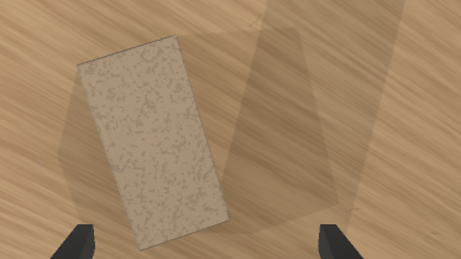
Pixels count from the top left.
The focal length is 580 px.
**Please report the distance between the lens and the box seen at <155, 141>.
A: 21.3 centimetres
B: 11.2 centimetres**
A: 21.3 centimetres

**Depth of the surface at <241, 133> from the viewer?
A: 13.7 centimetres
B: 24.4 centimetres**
B: 24.4 centimetres

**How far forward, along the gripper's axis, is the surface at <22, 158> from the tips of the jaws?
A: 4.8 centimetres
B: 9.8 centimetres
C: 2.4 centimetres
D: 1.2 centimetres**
B: 9.8 centimetres

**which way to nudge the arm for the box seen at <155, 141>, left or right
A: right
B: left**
B: left

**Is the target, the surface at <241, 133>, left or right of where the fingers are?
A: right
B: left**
A: right

